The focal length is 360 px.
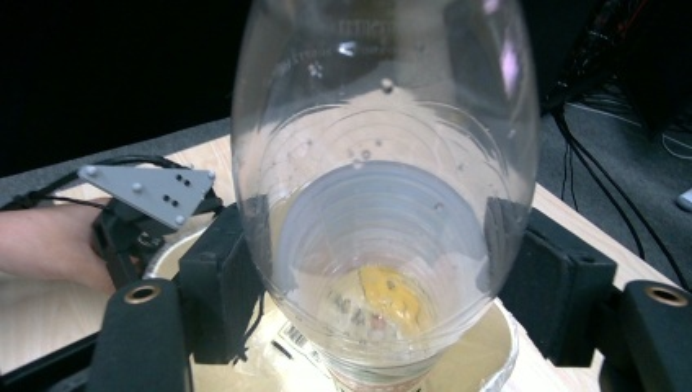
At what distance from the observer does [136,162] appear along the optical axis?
0.28 metres

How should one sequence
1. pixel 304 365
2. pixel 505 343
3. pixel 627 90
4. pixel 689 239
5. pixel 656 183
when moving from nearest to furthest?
1. pixel 505 343
2. pixel 304 365
3. pixel 689 239
4. pixel 656 183
5. pixel 627 90

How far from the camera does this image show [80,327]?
314 millimetres

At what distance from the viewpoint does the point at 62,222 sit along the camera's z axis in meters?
0.28

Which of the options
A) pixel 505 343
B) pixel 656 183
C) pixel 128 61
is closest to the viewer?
pixel 505 343

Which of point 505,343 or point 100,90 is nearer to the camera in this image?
point 505,343

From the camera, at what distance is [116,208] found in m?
0.27

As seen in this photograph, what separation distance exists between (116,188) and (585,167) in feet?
5.39

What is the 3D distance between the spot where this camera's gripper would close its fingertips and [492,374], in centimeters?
11.7

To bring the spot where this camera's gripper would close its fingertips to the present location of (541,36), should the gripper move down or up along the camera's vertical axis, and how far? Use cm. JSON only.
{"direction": "up", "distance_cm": 65.3}

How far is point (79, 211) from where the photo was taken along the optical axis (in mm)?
292

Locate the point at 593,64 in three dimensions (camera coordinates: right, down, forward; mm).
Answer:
(1209, -639, 1717)

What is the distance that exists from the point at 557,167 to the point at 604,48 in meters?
0.72

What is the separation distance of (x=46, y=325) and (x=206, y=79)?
0.62 metres

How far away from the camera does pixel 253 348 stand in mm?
303

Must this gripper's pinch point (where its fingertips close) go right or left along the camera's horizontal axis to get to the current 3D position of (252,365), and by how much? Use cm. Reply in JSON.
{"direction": "left", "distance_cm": 8.6}

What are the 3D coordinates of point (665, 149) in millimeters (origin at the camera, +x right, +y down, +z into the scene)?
(1388, -200, 1529)

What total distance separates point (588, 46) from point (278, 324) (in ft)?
6.41

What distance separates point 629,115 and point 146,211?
83.70 inches

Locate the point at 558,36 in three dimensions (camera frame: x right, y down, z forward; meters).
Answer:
(0.868, -0.645, 1.430)

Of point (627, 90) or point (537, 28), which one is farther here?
point (627, 90)

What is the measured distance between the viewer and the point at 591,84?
1710mm

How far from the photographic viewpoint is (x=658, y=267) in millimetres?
1127

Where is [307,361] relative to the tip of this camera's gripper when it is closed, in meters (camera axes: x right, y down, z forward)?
(-0.041, 0.134, 0.186)

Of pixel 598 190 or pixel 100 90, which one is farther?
pixel 598 190

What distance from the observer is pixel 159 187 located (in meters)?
0.25

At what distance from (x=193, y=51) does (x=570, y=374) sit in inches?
32.72
